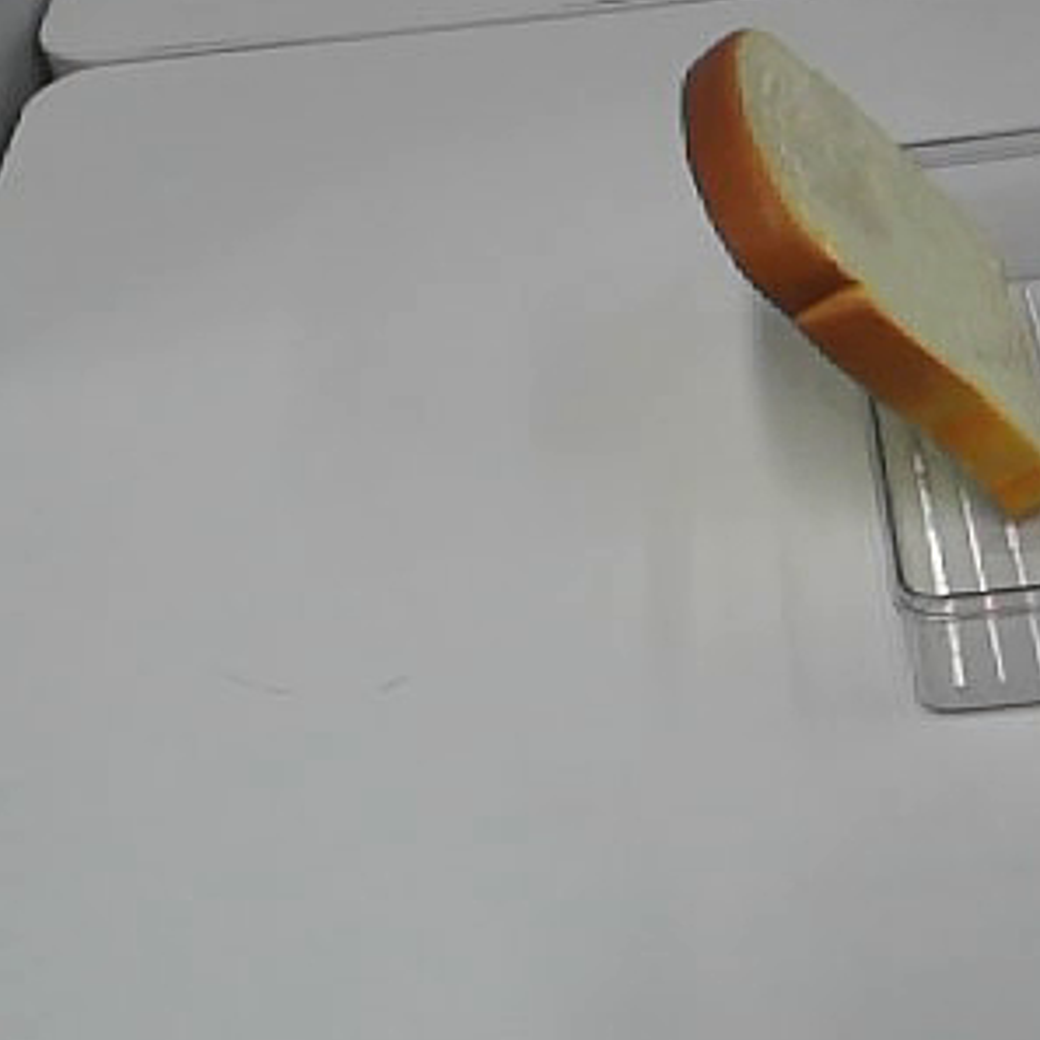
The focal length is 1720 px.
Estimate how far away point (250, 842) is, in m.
0.44
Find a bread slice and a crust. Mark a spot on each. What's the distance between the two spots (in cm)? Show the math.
Bread slice: pixel (831, 218), depth ≈ 43.3 cm
Crust: pixel (740, 190), depth ≈ 41.8 cm
Gap across the image ≈ 2.3 cm
Depth gap = 43.3 - 41.8 = 1.5 cm
Distance = √(gap across the image² + depth gap²) = √(2.3² + 1.5²) = 2.7 cm
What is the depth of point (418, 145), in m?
0.64
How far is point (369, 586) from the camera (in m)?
0.50
